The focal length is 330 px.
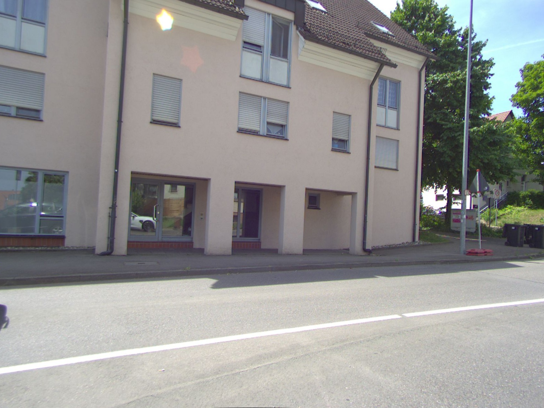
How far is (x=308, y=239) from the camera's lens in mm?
13738

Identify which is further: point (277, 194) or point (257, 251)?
point (277, 194)

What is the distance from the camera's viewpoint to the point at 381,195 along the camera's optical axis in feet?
51.0

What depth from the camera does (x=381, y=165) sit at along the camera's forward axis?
50.8ft

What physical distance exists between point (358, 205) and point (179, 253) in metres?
6.86

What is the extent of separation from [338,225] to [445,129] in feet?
26.3

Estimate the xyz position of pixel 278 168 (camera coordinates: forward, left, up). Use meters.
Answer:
(11.14, -0.22, 1.13)

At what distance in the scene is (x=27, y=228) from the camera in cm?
942

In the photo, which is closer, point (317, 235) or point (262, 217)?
point (262, 217)

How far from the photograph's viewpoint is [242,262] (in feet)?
25.4

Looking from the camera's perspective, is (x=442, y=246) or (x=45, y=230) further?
(x=442, y=246)

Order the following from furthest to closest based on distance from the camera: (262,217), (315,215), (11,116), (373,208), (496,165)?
(496,165) > (373,208) > (315,215) > (262,217) > (11,116)

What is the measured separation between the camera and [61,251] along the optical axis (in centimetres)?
869

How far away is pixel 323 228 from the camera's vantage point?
14.1 meters

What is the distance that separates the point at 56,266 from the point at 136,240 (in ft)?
13.7

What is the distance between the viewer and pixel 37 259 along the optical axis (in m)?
7.22

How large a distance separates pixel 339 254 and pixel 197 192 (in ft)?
17.2

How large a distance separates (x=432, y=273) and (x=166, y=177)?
8308 millimetres

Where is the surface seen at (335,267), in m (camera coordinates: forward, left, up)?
(8.43, -1.57, -1.51)

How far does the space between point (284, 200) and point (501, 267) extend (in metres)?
6.41

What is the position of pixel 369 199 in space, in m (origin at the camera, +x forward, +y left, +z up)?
(12.97, -3.70, 0.17)

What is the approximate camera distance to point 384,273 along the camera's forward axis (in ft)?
26.1

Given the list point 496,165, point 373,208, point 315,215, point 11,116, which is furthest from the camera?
point 496,165
